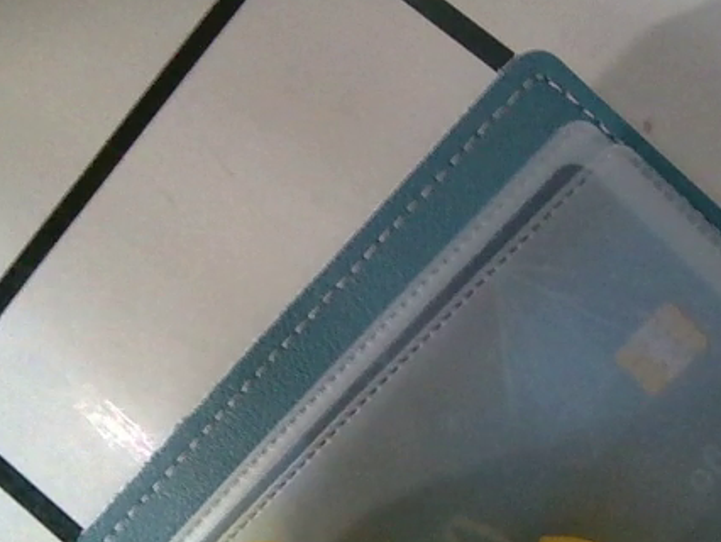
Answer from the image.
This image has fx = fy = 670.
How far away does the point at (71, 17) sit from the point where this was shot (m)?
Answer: Roughly 0.113 m.
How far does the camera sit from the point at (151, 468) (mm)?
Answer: Around 100 mm.
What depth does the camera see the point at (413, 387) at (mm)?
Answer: About 92 mm.
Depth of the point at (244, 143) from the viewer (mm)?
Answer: Somewhere near 107 mm.
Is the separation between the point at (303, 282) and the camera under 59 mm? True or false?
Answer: false
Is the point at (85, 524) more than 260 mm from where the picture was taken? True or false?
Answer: false
